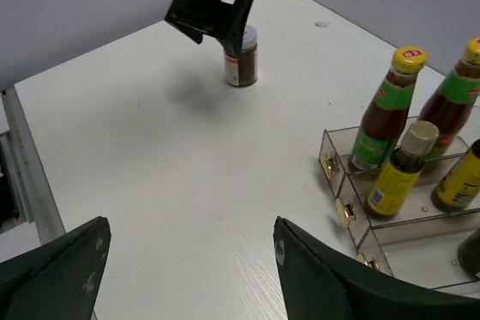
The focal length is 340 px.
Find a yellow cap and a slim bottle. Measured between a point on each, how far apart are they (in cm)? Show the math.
Yellow cap: at (408, 58), depth ~ 35.4 cm
Slim bottle: at (386, 116), depth ~ 40.7 cm
Gap in the image plane ~ 5.0 cm
Depth gap = 40.7 - 35.4 = 5.3 cm
Straight-line distance = sqrt(gap in the image plane**2 + depth gap**2) = sqrt(5.0**2 + 5.3**2) = 7.3 cm
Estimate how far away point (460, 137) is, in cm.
51.3
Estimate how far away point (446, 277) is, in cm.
40.8
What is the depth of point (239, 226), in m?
0.483
